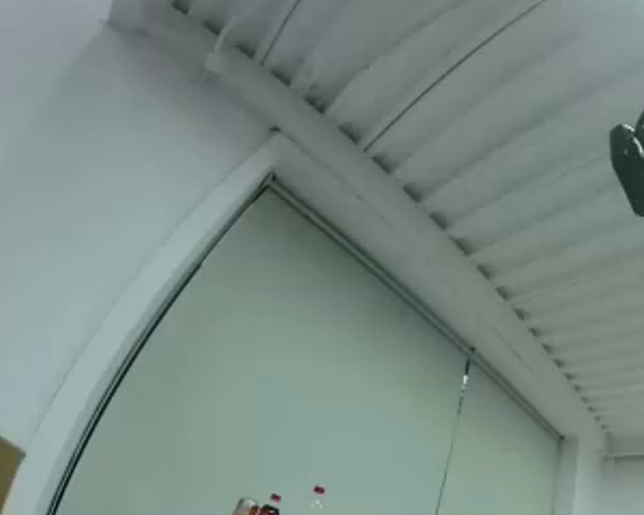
Q: Need depth of point <192, 104> from the camera.
A: Point <192, 104> has a depth from the camera of 158cm.
Q: How far away from the viewer does point <582, 136> sit?
A: Point <582, 136> sits 127cm from the camera.
Q: I'd like to know the distance between point <293, 149> and point <192, 104>.
A: Straight-line distance, point <293, 149> to point <192, 104>: 53cm.
Q: So is point <350, 318> further from the camera than 410cm, would you say?
A: no
Q: I need the depth offset of point <293, 149> relative to point <205, 273>, please.
A: Along the depth axis, point <293, 149> lies beyond point <205, 273> by 32cm.
Q: How far back from the lens is point <348, 477>?
A: Point <348, 477> lies at roughly 122cm from the camera.
Q: Along the viewing direction, how far away is point <209, 136>?
A: The camera is separated from point <209, 136> by 154cm.
Q: Any idea how far point <582, 136> is from point <350, 318>?
A: The actual distance between point <582, 136> and point <350, 318> is close to 146cm.
